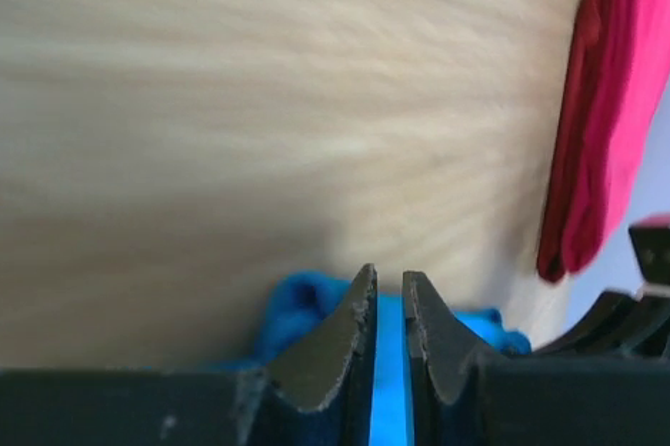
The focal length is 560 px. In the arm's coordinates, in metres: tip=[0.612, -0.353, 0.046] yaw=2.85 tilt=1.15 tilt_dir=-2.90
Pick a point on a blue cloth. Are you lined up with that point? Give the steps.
Blue cloth: pixel (306, 298)
Where the gripper would land if lowered vertically: (331, 262)
Gap right in the picture ≈ -0.017 m
Gap up in the picture ≈ -0.001 m
Picture right, in the arm's axes = (cos(yaw), sin(yaw)) = (cos(2.85), sin(2.85)) = (-0.958, 0.287)
Picture up, in the arm's axes = (-sin(yaw), cos(yaw)) = (-0.287, -0.958)
Move = gap right · picture right + gap up · picture up = -0.017 · (-0.958, 0.287) + (-0.001) · (-0.287, -0.958) = (0.017, -0.004) m
Target = tip + move = (0.612, -0.353) + (0.017, -0.004) = (0.629, -0.357) m
Length of the move = √(0.017² + (-0.004)²) = 0.017 m
Lined up (within 0.02 m)? 0.017 < 0.02, so yes
